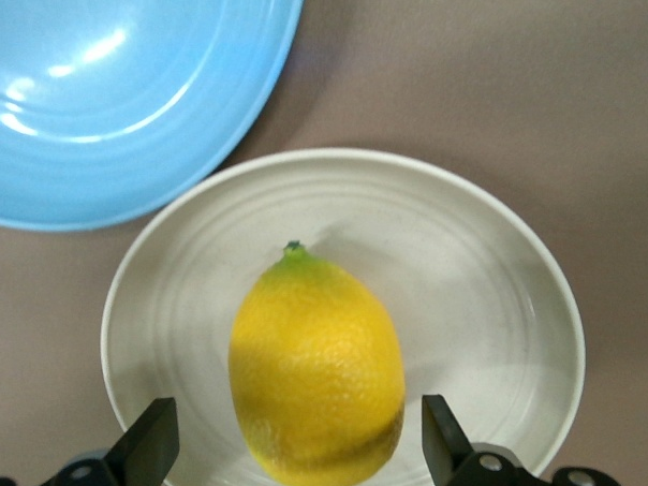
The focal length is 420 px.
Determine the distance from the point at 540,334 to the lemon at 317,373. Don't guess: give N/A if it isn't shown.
Approx. 9 cm.

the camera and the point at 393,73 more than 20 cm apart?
No.

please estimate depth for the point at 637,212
Approx. 16 cm.

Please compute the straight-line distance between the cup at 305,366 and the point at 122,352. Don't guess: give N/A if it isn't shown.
N/A

